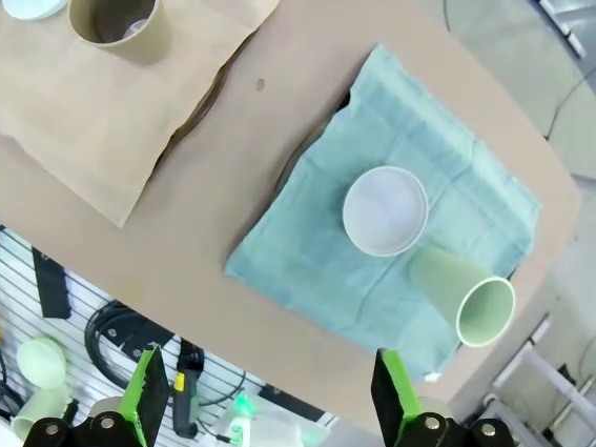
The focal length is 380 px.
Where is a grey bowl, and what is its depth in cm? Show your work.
Pixel: (385, 211)
Edge pixels: (386, 166), (386, 257)
Span in pixels = 257 - 166 = 91 px
Actual span ≈ 11.4 cm
Distance = focal length · actual span / span in pixels = 380 · 11.4 / 91 = 47.6 cm
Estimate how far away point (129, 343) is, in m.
0.693
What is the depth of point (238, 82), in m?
0.445
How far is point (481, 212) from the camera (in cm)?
50.7
